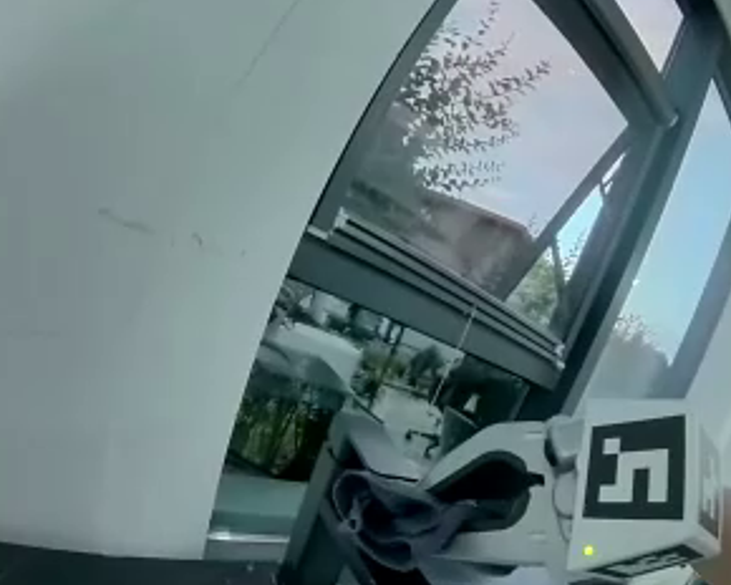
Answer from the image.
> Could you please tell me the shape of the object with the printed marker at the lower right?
It is shaped like a cube.
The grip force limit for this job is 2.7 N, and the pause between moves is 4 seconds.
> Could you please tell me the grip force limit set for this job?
2.7 N
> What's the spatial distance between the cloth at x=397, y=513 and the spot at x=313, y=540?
111 millimetres
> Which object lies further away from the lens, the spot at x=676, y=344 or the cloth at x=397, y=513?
the spot at x=676, y=344
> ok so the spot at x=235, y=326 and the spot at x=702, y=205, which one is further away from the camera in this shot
the spot at x=702, y=205
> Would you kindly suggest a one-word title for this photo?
Windows
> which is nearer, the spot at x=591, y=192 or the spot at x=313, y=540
the spot at x=313, y=540
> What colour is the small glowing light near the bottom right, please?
Yellow-green
